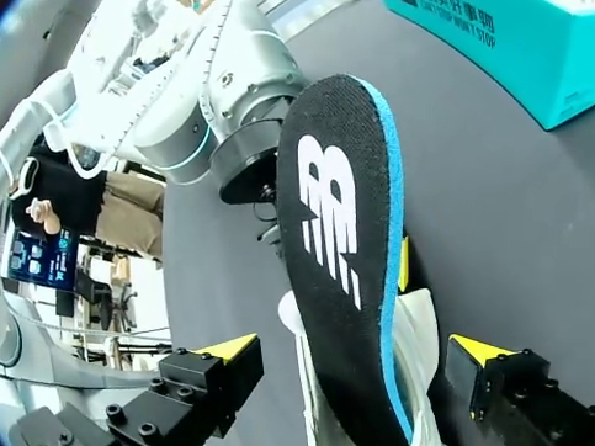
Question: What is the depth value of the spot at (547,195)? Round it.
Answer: 14 centimeters

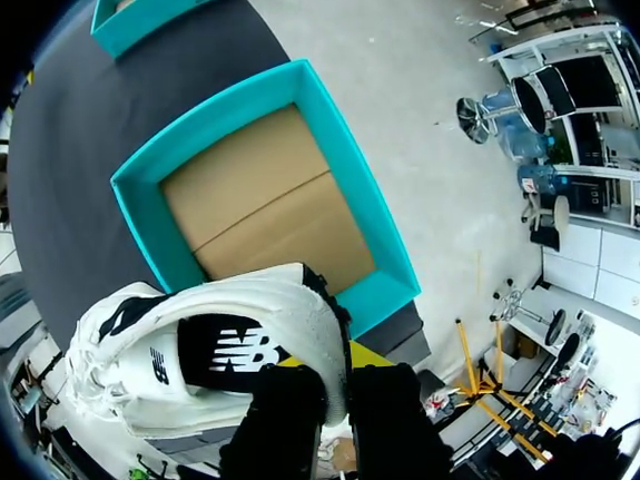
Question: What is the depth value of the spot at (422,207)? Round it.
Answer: 134 centimeters

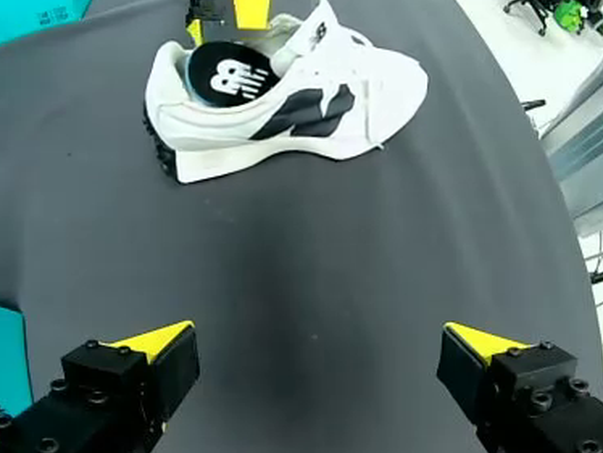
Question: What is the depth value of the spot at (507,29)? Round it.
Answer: 188 centimeters

